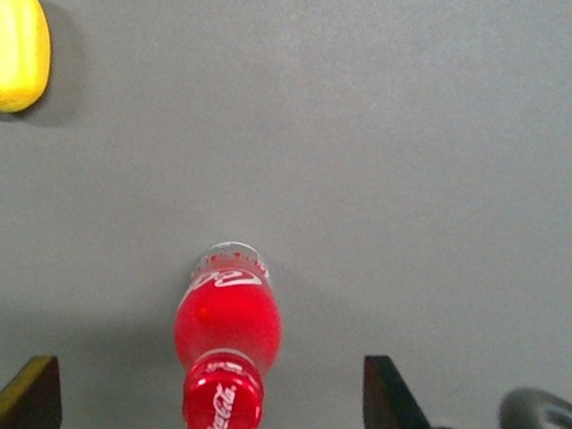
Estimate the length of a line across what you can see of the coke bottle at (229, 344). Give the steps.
Physical size: about 4.4 cm
Opposite edges: (176, 344), (279, 344)
Size in pixels = 279 - 176 = 103 px
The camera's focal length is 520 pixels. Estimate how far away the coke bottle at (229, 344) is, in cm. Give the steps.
Distance = focal length * physical size / size in pixels = 520 * 4.4 / 103 = 22.2 cm
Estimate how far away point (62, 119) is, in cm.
34.0
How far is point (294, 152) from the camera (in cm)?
34.3
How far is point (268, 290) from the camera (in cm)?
25.0
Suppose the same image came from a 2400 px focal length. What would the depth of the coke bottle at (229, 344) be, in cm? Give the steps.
Distance = focal length * physical size / size in pixels = 2400 * 4.4 / 103 = 102.5 cm
